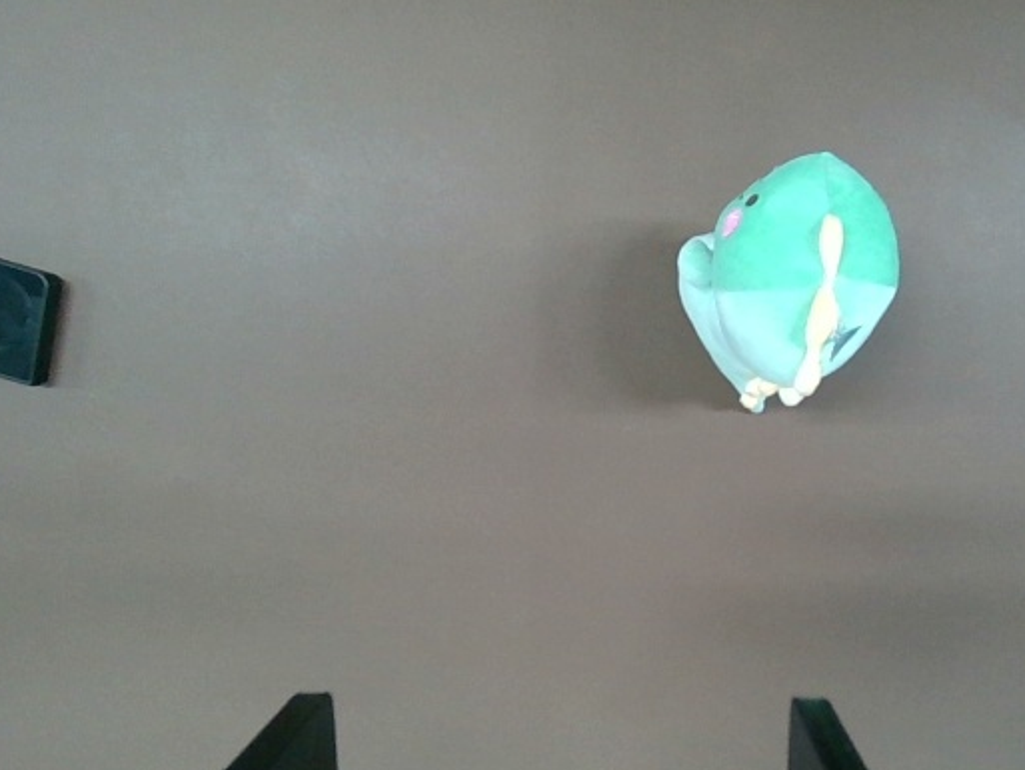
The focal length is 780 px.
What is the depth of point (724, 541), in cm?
60.4
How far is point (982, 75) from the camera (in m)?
0.560
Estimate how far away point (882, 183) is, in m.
0.570
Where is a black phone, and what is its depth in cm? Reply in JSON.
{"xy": [18, 301], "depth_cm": 56.0}
